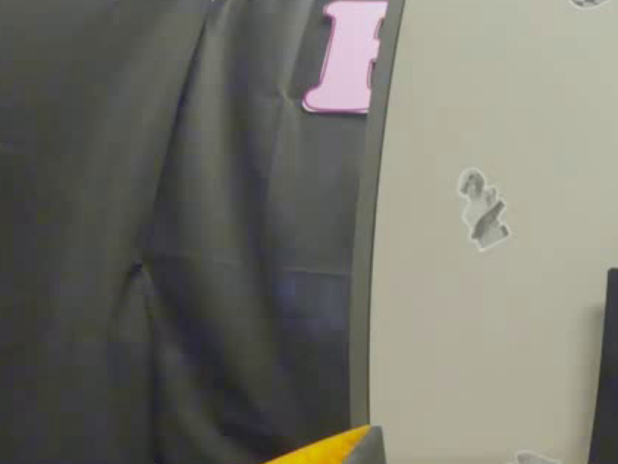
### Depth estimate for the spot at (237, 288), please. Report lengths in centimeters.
100.9 cm

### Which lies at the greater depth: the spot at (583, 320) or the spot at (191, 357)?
the spot at (191, 357)

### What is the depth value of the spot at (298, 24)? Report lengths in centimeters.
105.2 cm

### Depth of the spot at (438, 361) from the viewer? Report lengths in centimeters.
37.7 cm

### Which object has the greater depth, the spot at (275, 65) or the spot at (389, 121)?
the spot at (275, 65)

